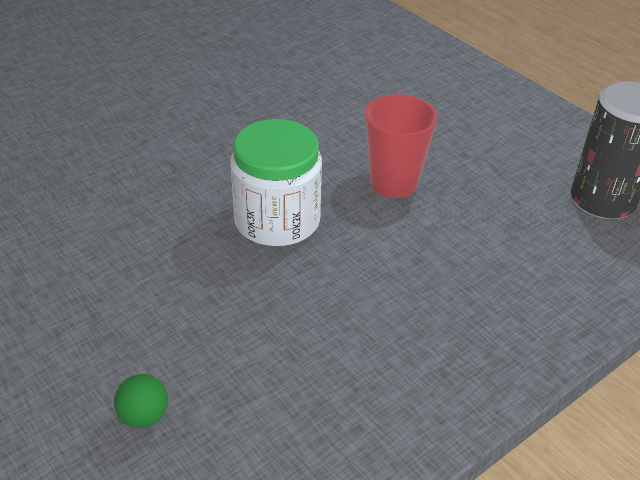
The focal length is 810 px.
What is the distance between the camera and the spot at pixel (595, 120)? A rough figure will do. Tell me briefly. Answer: Looks like 75 centimetres.
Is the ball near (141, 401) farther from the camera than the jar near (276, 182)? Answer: nope
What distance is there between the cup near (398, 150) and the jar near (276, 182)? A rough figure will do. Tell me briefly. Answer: 13 centimetres
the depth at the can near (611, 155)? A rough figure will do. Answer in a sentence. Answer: The depth is 75 centimetres.
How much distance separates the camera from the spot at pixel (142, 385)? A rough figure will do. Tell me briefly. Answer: Approximately 59 centimetres.
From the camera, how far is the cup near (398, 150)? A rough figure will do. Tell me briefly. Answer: Somewhere near 77 centimetres.
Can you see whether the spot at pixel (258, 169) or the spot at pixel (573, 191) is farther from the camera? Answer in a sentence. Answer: I'd go with the spot at pixel (573, 191).
